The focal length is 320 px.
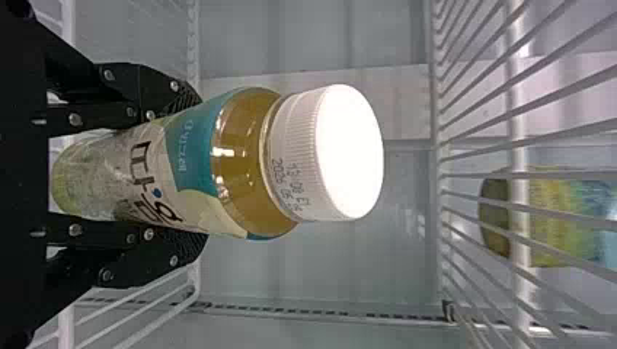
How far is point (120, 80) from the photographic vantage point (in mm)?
123

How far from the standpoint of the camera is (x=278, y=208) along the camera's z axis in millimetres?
96

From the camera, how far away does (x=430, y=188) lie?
0.355 m

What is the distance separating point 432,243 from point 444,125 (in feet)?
0.432

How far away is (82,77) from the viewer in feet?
0.370

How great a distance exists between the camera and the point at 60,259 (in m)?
0.112

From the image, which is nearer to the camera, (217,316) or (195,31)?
(217,316)

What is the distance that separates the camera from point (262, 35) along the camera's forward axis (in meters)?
0.391

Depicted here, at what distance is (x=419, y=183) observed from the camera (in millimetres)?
357

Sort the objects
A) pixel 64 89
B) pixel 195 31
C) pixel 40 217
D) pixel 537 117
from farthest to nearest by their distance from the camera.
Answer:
1. pixel 195 31
2. pixel 537 117
3. pixel 64 89
4. pixel 40 217

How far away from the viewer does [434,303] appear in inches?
13.37

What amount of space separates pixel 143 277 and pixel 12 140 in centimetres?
7.0

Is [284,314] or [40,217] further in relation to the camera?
[284,314]

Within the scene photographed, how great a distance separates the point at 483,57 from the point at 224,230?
350mm

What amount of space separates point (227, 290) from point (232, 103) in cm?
33.4

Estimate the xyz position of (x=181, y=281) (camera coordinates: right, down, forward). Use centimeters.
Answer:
(-15.1, 12.4, 35.9)

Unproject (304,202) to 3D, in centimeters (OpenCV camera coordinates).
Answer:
(-0.2, 0.8, 8.9)

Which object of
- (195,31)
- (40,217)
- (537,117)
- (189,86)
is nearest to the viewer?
(40,217)

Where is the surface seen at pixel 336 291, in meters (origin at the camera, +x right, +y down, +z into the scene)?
(0.027, 0.137, 0.365)

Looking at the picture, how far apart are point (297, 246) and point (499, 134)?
25.6 cm

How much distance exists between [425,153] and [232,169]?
0.997 ft

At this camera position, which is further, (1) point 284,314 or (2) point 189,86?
(1) point 284,314

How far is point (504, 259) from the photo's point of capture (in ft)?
0.606
